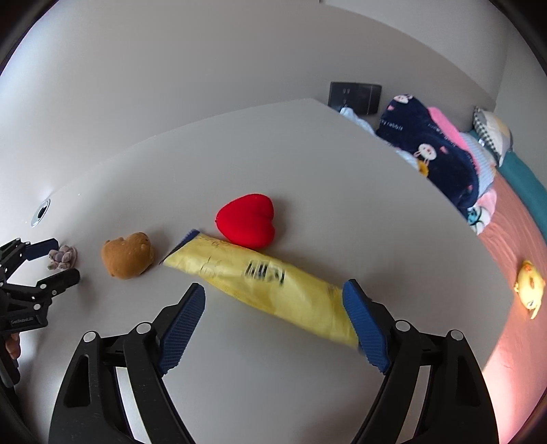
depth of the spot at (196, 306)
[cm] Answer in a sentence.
The spot at (196, 306) lies at roughly 9.6 cm from the camera.
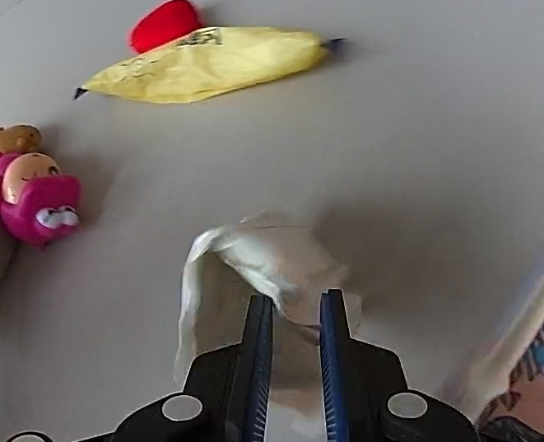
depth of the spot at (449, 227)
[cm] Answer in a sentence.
The spot at (449, 227) lies at roughly 18.7 cm from the camera.
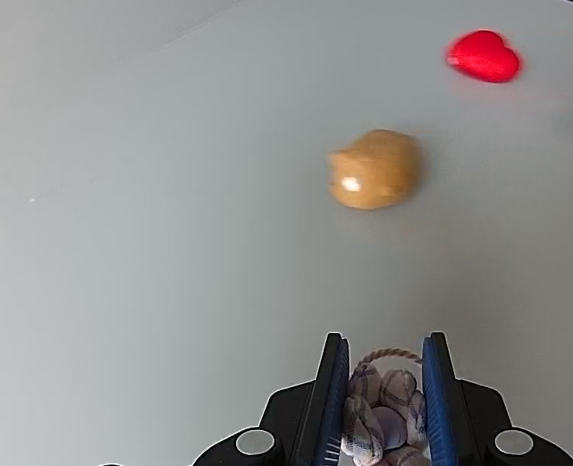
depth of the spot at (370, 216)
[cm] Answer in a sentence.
The spot at (370, 216) lies at roughly 21.8 cm from the camera.
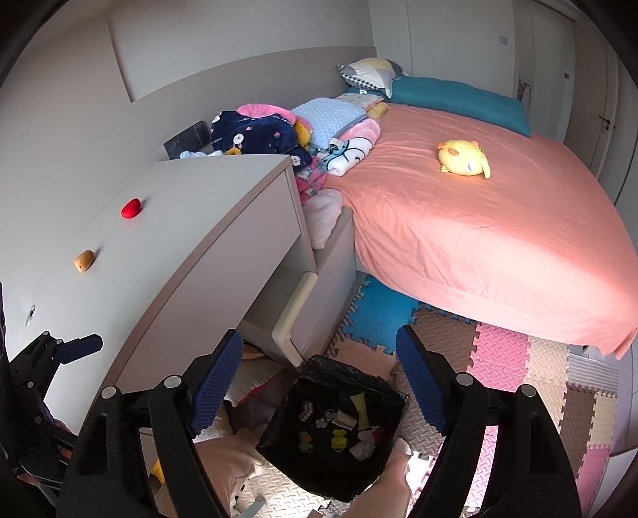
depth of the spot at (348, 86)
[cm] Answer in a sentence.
The spot at (348, 86) lies at roughly 147.3 cm from the camera.
